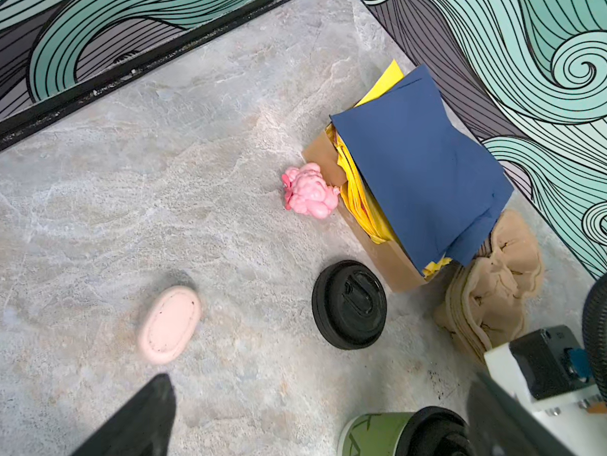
- What is the forward (approach-axis) distance from the jaw tips to the round black lid near (347, 293) in cm? No need to be exact. Format: JSON
- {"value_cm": 22}
- Sideways, where's the round black lid near (347, 293) compared to the fingertips in cm? No need to be exact. Format: JSON Count left as positive.
- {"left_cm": -3}
